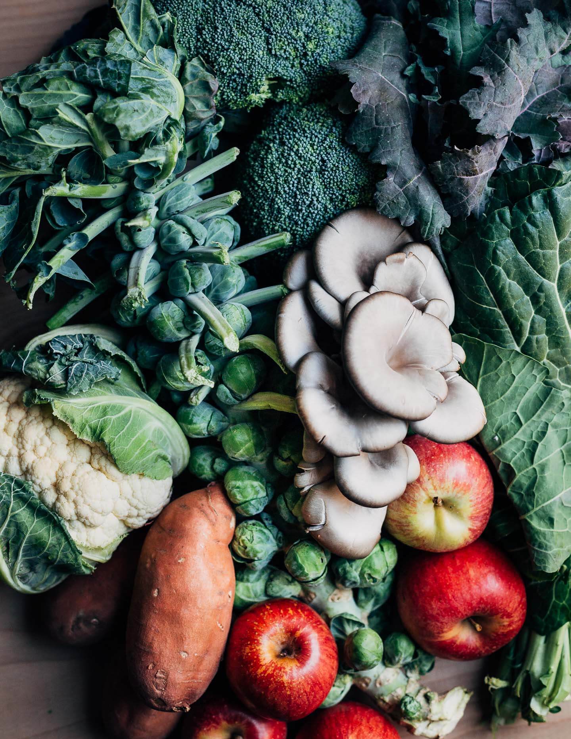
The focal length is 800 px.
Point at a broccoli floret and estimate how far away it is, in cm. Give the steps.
Position in the image: (301, 175)
Edges: (264, 262), (335, 110)
Size in the image = sqrt((335 - 264)^2 + (262 - 110)^2) = 168 px
Actual size ≈ 10.5 cm
Distance = focal length * actual size / size in the image = 800 * 10.5 / 168 = 50.0 cm
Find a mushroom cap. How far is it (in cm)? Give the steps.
Position in the image: (396, 356)
Edges: (369, 295), (424, 417)
Size in the image = sqrt((424 - 369)^2 + (417 - 295)^2) = 134 px
Actual size ≈ 7.5 cm
Distance = focal length * actual size / size in the image = 800 * 7.5 / 134 = 44.8 cm
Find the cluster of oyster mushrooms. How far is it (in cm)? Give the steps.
Position in the image: (368, 372)
Edges: (362, 555), (374, 212)
Size in the image = sqrt((374 - 362)^2 + (555 - 212)^2) = 343 px
Actual size ≈ 20.2 cm
Distance = focal length * actual size / size in the image = 800 * 20.2 / 343 = 47.1 cm
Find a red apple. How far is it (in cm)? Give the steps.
Position in the image: (462, 601)
Edges: (397, 598), (525, 602)
Size in the image = sqrt((525 - 397)^2 + (602 - 598)^2) = 128 px
Actual size ≈ 8.4 cm
Distance = focal length * actual size / size in the image = 800 * 8.4 / 128 = 52.5 cm
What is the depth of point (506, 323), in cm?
51.1
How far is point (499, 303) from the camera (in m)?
0.508
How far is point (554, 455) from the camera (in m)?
0.506
